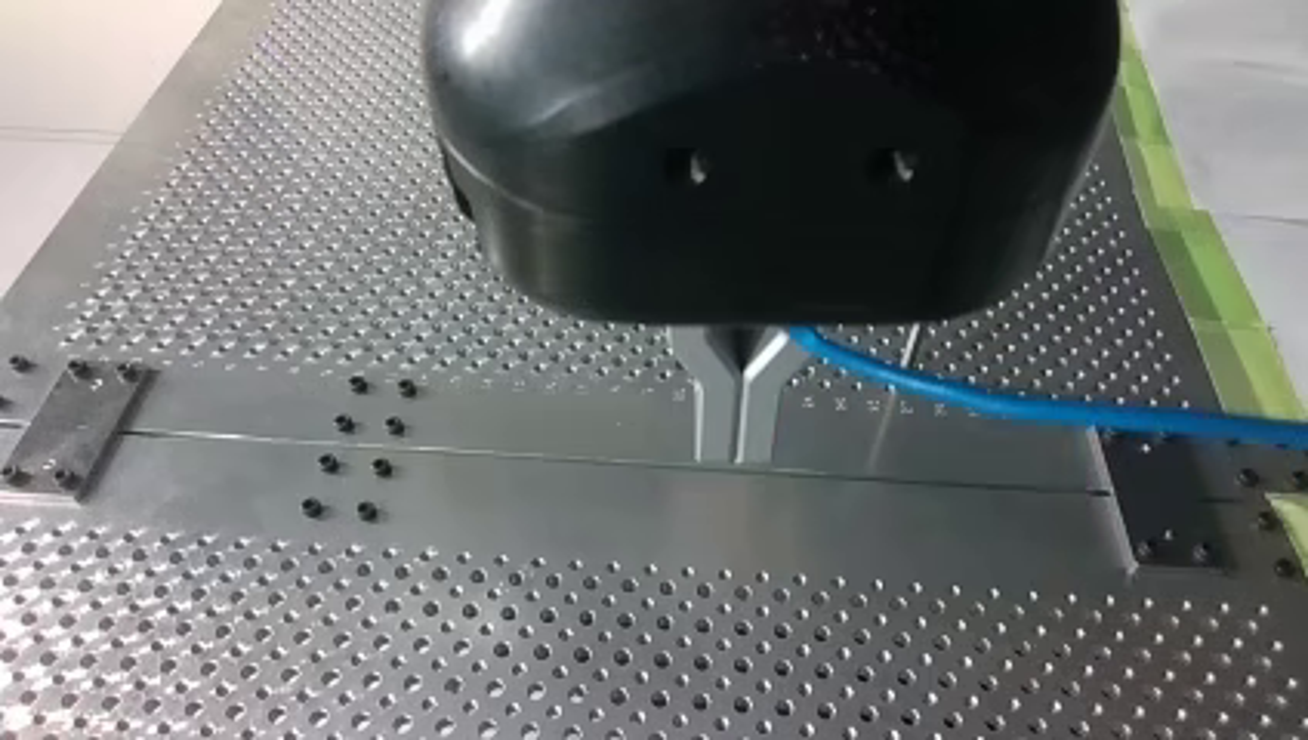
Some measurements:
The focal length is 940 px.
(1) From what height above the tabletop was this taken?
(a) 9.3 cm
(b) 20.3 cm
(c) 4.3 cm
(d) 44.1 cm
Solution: (d) 44.1 cm
